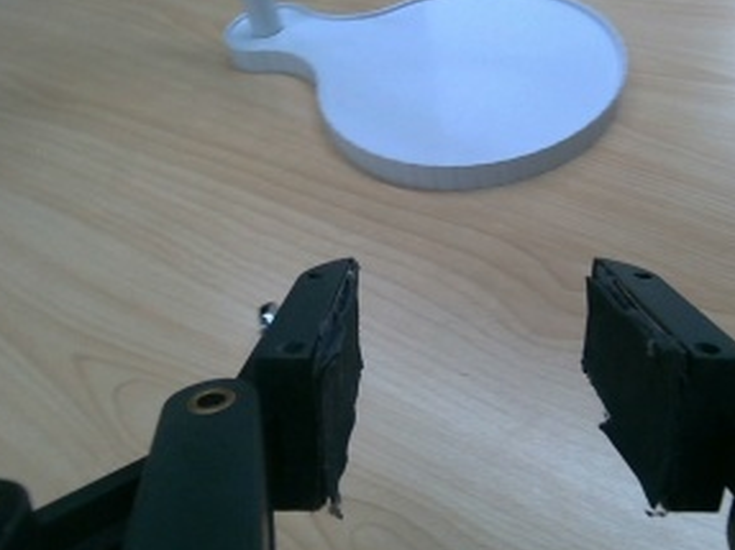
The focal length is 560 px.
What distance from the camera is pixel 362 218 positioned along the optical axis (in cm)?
26.8

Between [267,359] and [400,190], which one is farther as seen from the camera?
[400,190]

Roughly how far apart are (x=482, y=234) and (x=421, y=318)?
51mm

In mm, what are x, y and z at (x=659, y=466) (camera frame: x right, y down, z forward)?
(41, 27, 74)

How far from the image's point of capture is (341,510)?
189mm

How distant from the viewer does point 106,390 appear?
242 millimetres

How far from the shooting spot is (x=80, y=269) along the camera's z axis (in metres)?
0.288

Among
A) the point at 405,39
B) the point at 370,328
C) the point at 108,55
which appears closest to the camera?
the point at 370,328

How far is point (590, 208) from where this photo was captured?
24.2 cm

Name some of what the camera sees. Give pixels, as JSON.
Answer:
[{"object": "clip", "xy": [267, 310]}]

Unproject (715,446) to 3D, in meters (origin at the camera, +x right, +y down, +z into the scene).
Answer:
(0.047, 0.023, 0.070)

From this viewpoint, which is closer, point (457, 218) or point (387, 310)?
point (387, 310)

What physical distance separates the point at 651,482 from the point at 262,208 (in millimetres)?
239

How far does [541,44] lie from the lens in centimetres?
30.3

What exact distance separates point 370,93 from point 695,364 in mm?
265

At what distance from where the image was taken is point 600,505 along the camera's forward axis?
0.562ft

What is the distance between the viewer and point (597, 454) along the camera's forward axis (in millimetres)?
180

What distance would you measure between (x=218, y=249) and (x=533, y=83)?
18.2 centimetres
